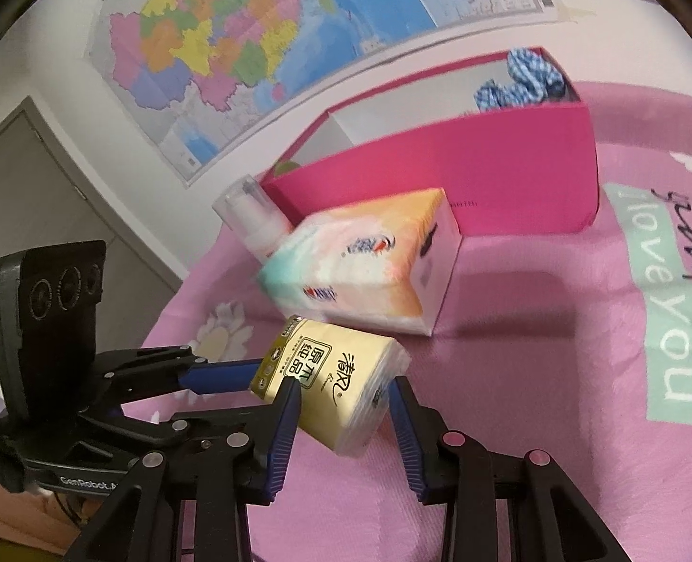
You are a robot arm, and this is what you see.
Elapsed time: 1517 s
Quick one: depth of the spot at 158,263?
As far as I can tell, the spot at 158,263 is 130.1 centimetres from the camera.
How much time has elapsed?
1517 seconds have elapsed.
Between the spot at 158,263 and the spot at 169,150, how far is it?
The direct distance between the spot at 169,150 and the spot at 158,263 works out to 85.7 centimetres.
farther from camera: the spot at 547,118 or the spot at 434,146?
Of the spot at 547,118 and the spot at 434,146, the more remote from the camera is the spot at 434,146.
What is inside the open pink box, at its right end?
A blue and white patterned cloth
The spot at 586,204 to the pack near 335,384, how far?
The distance from the spot at 586,204 to the pack near 335,384 is 17.9 centimetres.
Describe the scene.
A black gripper reaches toward a small yellow pack on a pink cloth with flowers and lettering. Behind the pack are a pastel pack, a clear-capped bottle and an open pink box. A colourful map hangs on the white wall, with a grey door to the left.
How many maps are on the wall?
There is one map on the wall.
